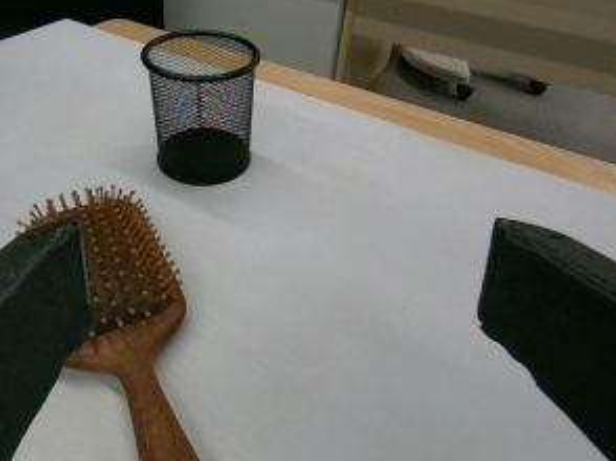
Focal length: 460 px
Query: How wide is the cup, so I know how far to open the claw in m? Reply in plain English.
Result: In reality, the cup is 0.074 metres wide.
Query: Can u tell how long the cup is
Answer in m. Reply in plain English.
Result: The object referred to as the cup is roughly 0.127 metres long.
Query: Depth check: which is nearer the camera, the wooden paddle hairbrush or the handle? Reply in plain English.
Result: Looking at the wooden paddle hairbrush and the handle, the camera sits closer to the handle.
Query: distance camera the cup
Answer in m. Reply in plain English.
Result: Looking through the camera, the cup is about 0.374 metres away.
